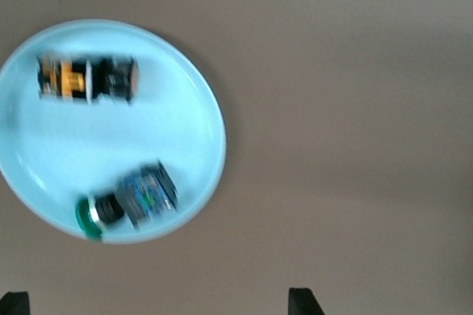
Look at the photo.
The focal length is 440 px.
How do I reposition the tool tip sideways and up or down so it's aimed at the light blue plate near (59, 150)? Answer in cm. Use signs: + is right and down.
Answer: (-9.8, -3.0)
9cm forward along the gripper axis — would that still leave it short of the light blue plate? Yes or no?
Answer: Yes.
